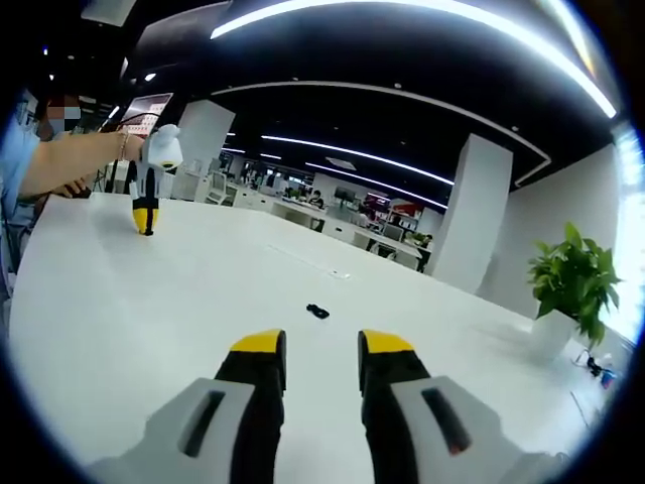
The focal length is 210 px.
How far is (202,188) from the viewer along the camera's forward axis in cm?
332.5

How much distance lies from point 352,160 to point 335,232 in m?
2.337

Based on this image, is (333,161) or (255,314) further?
(333,161)

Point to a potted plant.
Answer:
[574, 277]

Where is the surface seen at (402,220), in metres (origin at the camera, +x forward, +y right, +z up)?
(4.015, 1.612, 0.382)

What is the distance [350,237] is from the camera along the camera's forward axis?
7.598 feet

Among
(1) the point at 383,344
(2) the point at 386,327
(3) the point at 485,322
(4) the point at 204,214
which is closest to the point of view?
(1) the point at 383,344

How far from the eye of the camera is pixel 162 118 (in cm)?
346.3

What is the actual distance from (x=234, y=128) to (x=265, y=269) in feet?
17.899

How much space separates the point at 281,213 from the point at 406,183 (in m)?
2.620

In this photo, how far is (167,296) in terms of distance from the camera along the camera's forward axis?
0.615 feet

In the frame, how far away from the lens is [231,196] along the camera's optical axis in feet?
10.388

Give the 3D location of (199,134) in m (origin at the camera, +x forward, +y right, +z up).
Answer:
(3.846, -2.817, 2.407)

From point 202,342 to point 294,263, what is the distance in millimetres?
330

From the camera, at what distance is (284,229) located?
0.875 metres

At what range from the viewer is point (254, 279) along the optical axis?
327mm

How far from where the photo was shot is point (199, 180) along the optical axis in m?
3.680

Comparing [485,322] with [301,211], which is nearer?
[485,322]
